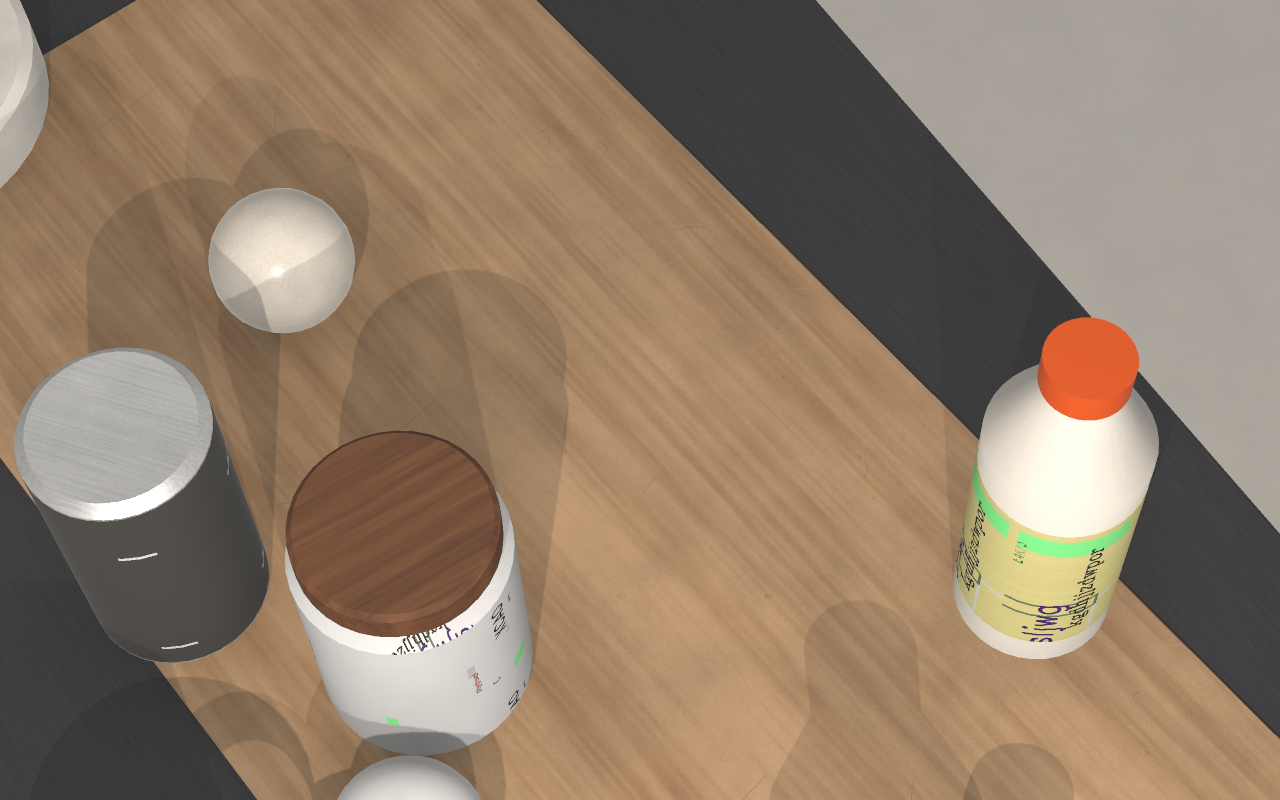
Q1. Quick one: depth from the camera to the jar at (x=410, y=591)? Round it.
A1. I'd estimate 0.76 m.

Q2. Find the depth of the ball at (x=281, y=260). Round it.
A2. It's about 0.90 m away.

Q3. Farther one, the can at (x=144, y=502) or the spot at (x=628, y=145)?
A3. The spot at (x=628, y=145) is further.

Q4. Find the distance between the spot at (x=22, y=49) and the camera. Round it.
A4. About 0.98 m from the camera.

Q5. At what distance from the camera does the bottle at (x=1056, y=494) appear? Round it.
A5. 0.76 m, roughly.

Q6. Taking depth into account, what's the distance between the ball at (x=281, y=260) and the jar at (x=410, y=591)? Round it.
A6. 0.19 m

